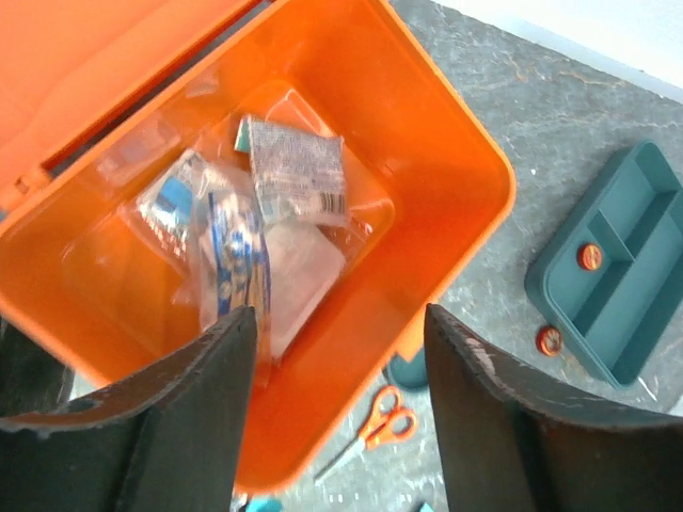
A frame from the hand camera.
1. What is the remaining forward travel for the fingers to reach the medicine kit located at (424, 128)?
15.1 centimeters forward.
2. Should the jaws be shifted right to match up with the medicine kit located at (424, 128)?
Yes.
